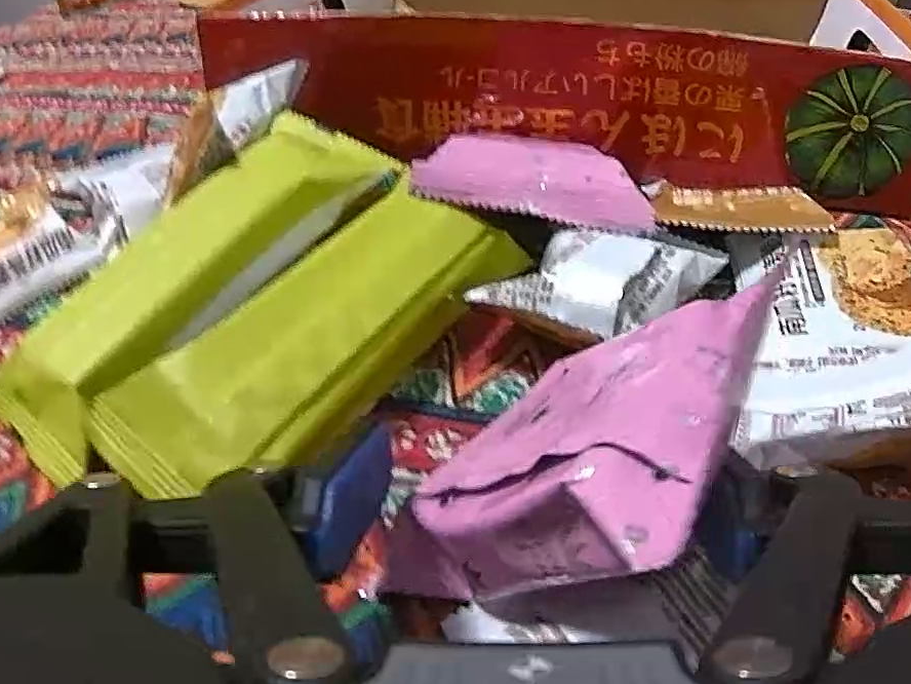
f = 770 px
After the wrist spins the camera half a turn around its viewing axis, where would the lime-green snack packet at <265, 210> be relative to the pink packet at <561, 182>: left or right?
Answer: right
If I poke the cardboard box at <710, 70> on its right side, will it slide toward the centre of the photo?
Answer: yes
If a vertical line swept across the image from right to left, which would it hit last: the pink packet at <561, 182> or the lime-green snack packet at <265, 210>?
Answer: the lime-green snack packet
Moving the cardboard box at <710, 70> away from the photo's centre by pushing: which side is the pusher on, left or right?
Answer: left
